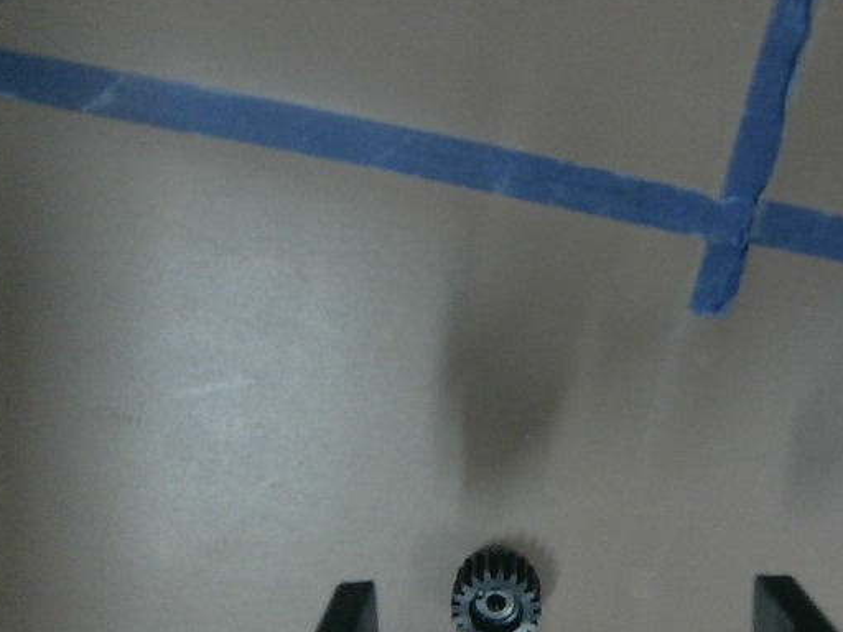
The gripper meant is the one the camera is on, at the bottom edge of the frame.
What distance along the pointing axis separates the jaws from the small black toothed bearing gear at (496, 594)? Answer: 25 mm
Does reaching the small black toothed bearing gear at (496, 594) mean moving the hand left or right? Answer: Left
